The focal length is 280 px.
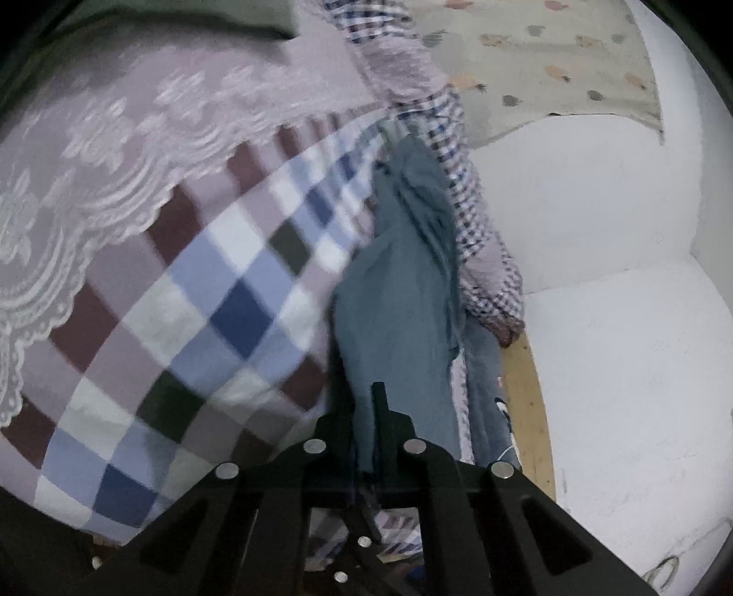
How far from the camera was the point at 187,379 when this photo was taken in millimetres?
90

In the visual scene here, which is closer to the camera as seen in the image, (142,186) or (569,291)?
(142,186)

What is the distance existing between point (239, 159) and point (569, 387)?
165.5cm

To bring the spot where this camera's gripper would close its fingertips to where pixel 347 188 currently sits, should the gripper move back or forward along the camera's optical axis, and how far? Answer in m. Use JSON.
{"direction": "forward", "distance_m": 0.096}

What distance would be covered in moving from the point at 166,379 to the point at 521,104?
1.58m

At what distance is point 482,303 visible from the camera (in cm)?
120.9

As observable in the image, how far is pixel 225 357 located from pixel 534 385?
154.3 cm

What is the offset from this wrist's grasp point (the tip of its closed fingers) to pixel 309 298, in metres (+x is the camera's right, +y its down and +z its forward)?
(-0.026, -0.045, 0.012)

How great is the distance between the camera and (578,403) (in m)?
1.10

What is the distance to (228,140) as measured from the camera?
0.10 metres

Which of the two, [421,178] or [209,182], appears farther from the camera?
[421,178]

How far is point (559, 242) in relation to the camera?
1395 millimetres

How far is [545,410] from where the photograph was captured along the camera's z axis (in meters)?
1.16

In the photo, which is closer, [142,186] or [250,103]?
[142,186]

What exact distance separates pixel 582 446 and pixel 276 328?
1.51 m

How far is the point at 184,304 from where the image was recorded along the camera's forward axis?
0.285ft

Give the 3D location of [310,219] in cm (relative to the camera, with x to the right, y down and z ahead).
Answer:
(-2.9, -5.8, 15.6)

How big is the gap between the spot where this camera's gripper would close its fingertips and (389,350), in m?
0.11

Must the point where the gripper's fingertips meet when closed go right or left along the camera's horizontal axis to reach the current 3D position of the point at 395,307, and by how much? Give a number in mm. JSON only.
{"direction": "right", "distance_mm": 33}

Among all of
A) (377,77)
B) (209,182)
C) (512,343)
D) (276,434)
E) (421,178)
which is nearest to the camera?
(209,182)

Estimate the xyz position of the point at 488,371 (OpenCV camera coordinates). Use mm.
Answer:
(571, 236, 1160)

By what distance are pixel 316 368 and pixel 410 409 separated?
152 millimetres

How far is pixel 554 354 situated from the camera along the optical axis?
53.25 inches

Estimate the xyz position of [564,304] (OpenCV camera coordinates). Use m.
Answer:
(1.361, -0.095, 1.529)

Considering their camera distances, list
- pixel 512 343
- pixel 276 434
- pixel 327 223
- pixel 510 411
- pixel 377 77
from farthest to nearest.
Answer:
pixel 512 343
pixel 510 411
pixel 377 77
pixel 327 223
pixel 276 434

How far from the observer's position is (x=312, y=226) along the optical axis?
0.16 m

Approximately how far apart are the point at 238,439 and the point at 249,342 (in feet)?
0.15
